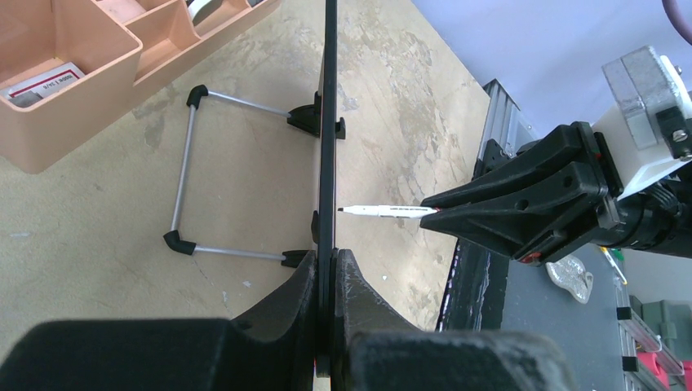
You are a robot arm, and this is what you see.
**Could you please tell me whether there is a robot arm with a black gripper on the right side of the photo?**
Yes, there is.

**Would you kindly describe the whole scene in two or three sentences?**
A worn, beige tabletop is seen from above, with a thin, dark-edged panel standing on a folding metal frame and a pinkish organiser at the upper left. On the right, a robot arm with a black gripper holds a slim white marker pointing towards the panel. Dark gripper fingers reach in from the bottom edge, and assorted items are visible beyond the table at the lower right.

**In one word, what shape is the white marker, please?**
Cylindrical

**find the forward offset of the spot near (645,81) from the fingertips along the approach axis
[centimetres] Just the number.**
8.5

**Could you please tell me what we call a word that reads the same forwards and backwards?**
A palindrome

